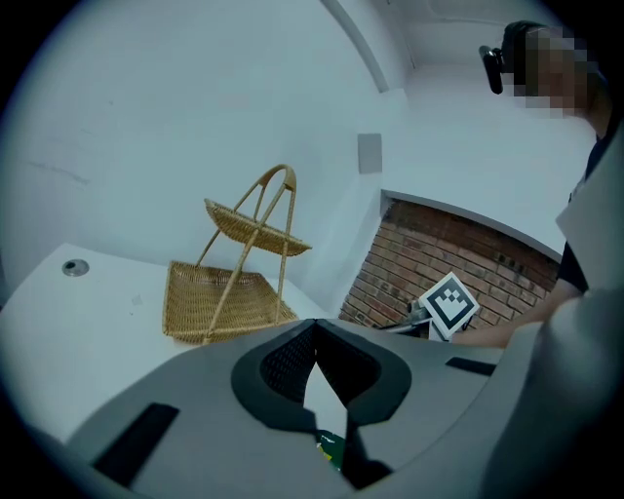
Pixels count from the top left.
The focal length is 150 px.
Question: Who is nearer to the camera, the spot at <185, 319> or the spot at <220, 206>? Format: JSON
Answer: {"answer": "spot at <185, 319>"}

Question: Which one is deeper in the image, the spot at <186, 230> or the spot at <300, 260>? Format: JSON
Answer: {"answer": "spot at <300, 260>"}

Question: I want to know how far the spot at <357, 177> is from the camera. Report lengths in cm. Format: JSON
Answer: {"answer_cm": 80.7}

Question: Depth reading at the spot at <297, 304>? Report lengths in cm. Format: JSON
Answer: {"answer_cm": 50.2}

Question: depth of the spot at <356, 139>
Report lengths in cm. Format: JSON
Answer: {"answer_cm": 69.1}

